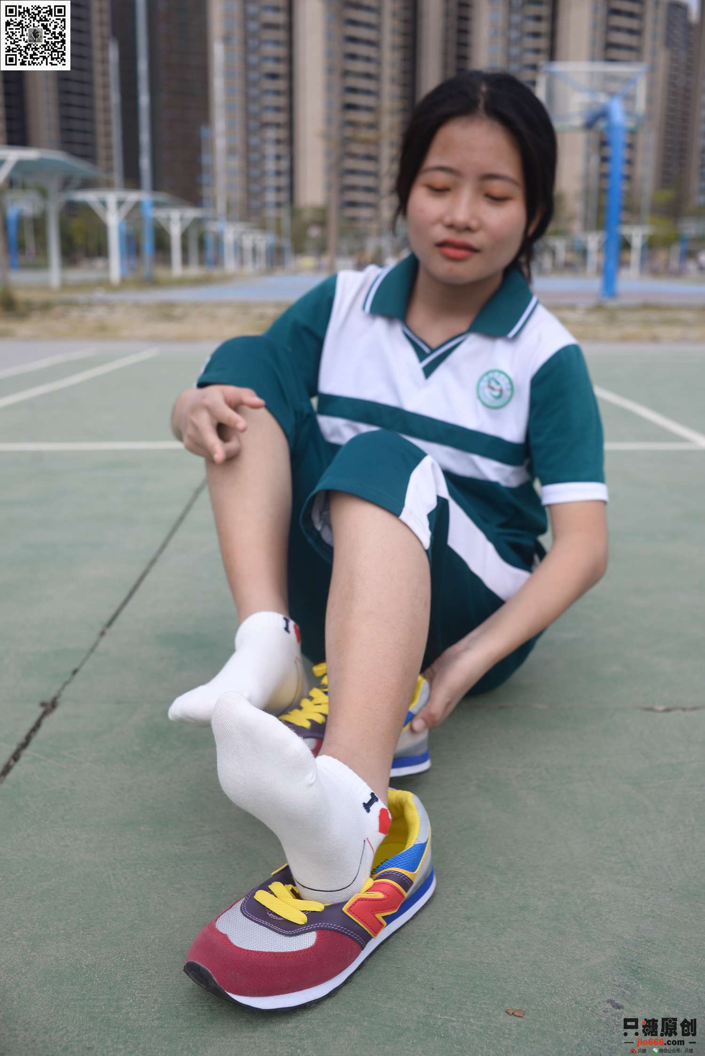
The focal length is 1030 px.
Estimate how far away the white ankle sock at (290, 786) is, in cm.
87.2
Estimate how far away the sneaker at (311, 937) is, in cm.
87.8
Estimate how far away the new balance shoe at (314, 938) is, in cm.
87.8
